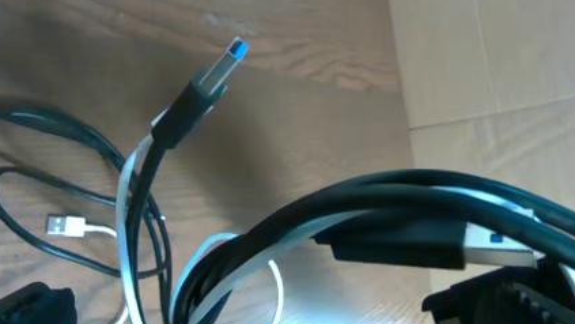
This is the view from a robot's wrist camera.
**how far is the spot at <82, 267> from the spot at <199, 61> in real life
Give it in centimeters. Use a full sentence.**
From the spot at <199, 61> to the spot at <82, 267> it is 23.2 centimetres.

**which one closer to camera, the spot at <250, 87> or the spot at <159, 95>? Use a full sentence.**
Weighing the spot at <250, 87> against the spot at <159, 95> for camera distance, the nearer is the spot at <159, 95>.

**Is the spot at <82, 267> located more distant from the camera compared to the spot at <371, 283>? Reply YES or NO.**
NO

